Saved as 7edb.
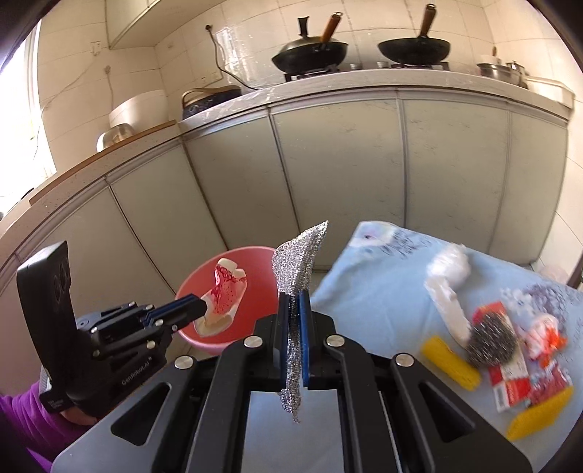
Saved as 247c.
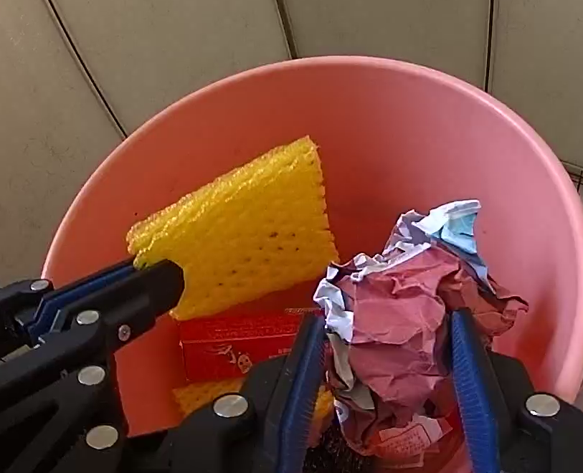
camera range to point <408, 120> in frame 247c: 8.3 inches
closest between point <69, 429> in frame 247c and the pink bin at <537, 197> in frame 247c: Point <69, 429> in frame 247c
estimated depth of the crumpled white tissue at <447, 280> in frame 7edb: 9.2 inches
